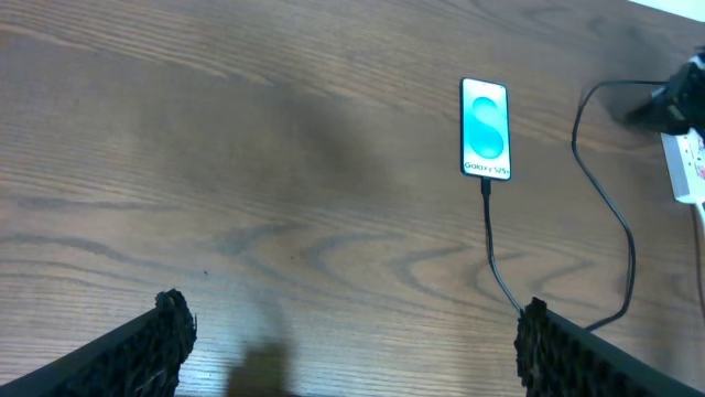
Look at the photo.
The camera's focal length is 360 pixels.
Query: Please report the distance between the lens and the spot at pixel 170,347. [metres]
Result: 0.092 metres
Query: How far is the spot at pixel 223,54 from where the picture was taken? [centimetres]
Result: 47.5 centimetres
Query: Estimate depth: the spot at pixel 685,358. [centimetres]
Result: 49.9 centimetres
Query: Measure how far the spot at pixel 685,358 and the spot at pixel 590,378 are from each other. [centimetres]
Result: 62.7 centimetres
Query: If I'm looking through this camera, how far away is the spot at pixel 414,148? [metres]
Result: 0.499 metres
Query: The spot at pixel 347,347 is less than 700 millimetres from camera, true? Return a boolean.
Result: True
